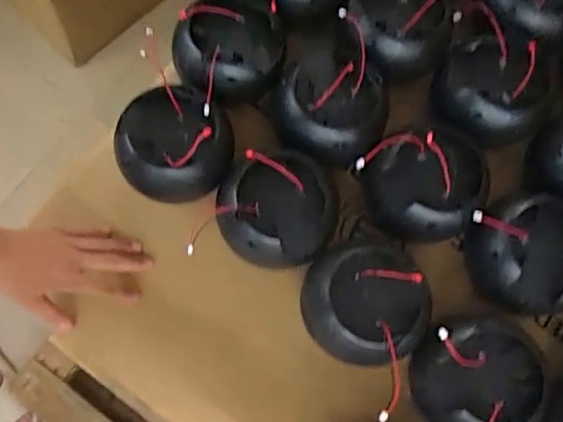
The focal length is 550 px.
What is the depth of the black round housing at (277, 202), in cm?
59.4
